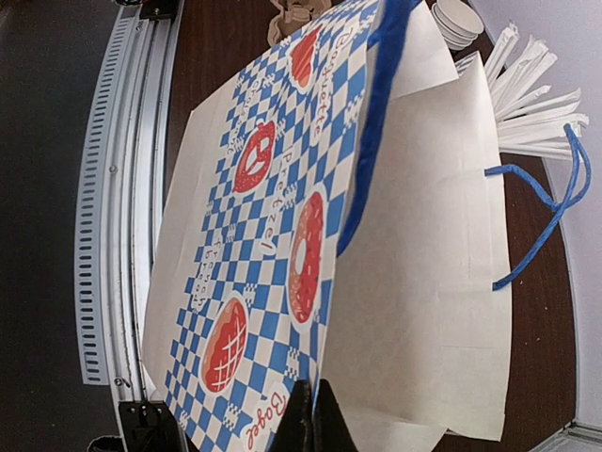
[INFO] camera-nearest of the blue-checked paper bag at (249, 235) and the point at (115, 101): the blue-checked paper bag at (249, 235)
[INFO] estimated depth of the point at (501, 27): 59.7 centimeters
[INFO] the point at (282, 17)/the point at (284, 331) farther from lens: the point at (282, 17)
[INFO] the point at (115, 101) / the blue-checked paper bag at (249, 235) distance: 38.9 centimeters
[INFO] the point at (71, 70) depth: 39.4 centimeters
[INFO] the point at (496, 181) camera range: 18.7 centimeters
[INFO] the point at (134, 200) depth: 37.2 centimeters
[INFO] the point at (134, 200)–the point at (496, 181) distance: 39.4 centimeters
